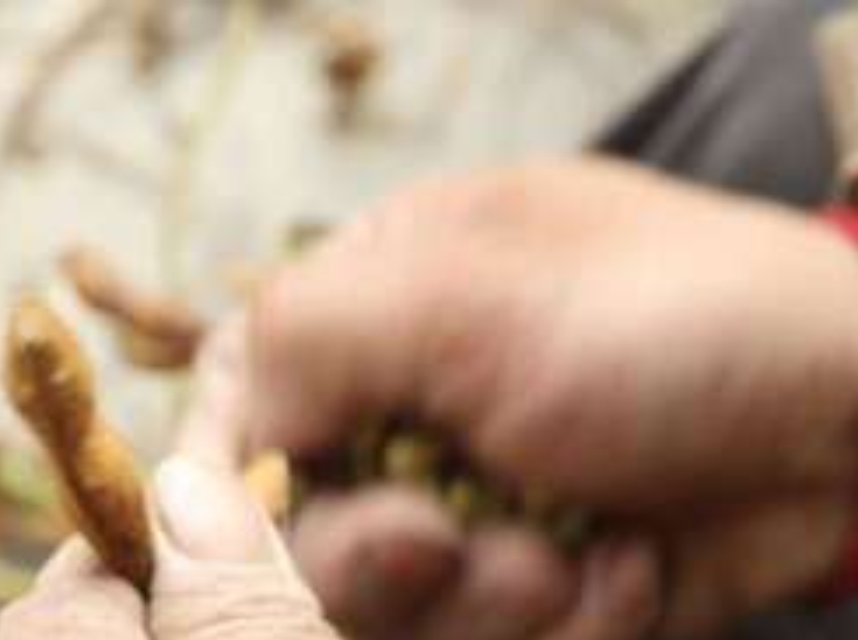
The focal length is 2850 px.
**Question:** How much distance separates the camera from the dried bean pod at (78, 438) (millimetres)? Digits only.
**Answer:** 373

